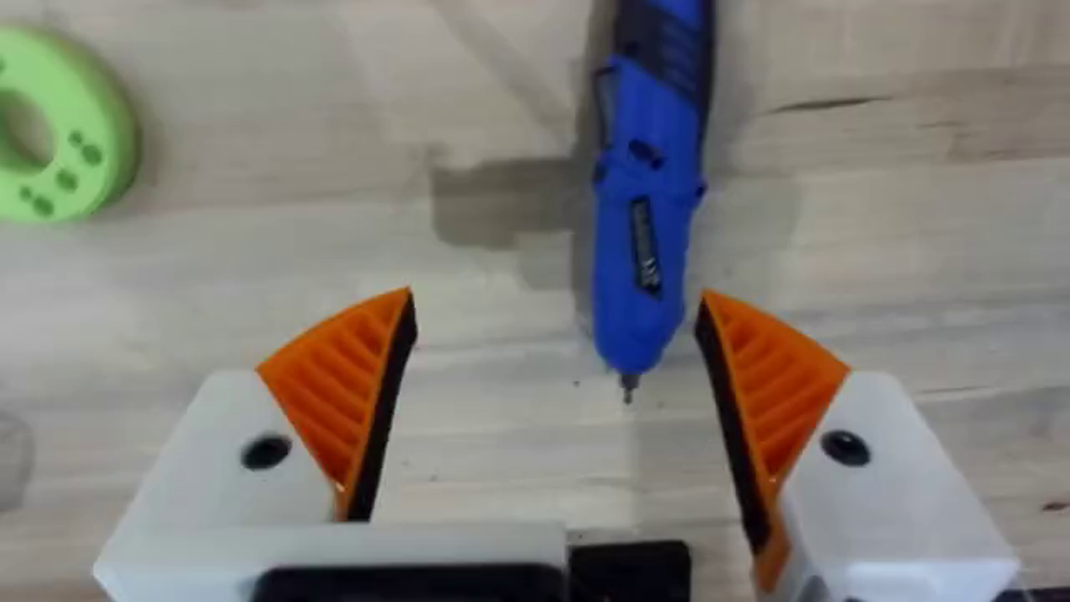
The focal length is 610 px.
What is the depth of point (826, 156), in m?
0.316
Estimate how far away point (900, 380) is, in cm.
36.8
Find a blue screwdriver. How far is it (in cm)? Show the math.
Position in the image: (656, 77)
Edges: (598, 199), (698, 202)
Size in the image = sqrt((698 - 598)^2 + (202 - 199)^2) = 100 px
Real size ≈ 4.7 cm
Depth = focal length * real size / size in the image = 610 * 4.7 / 100 = 28.7 cm
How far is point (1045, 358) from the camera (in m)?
0.365
